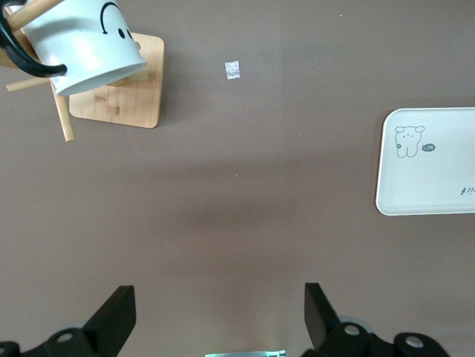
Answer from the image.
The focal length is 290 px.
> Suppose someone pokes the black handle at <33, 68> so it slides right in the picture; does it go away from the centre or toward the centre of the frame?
toward the centre
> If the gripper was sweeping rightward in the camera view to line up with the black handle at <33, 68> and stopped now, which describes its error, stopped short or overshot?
overshot
